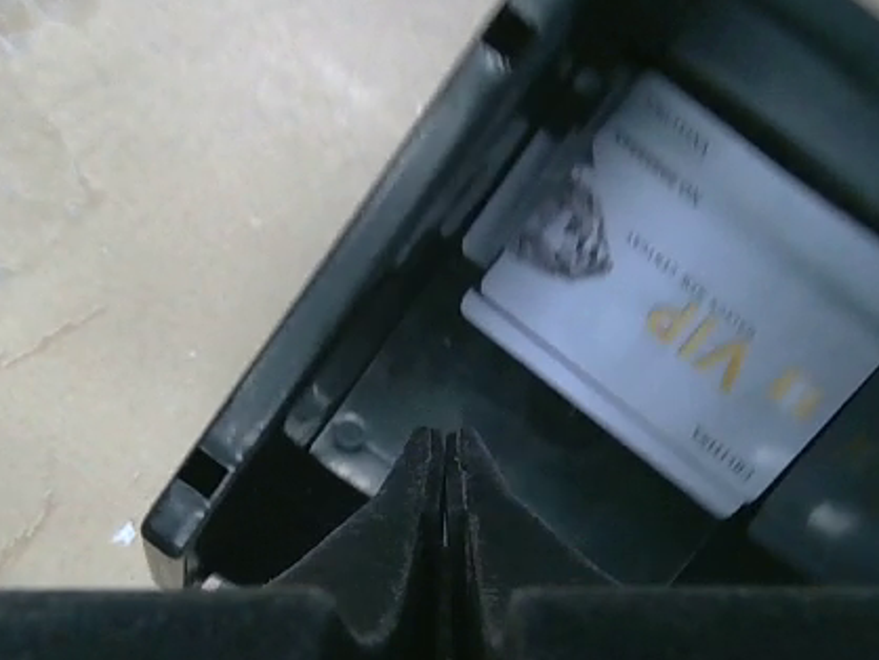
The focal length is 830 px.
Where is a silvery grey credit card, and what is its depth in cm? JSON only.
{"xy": [678, 286], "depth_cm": 19.6}
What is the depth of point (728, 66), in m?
0.16
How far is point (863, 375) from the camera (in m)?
0.19
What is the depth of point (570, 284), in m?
0.20
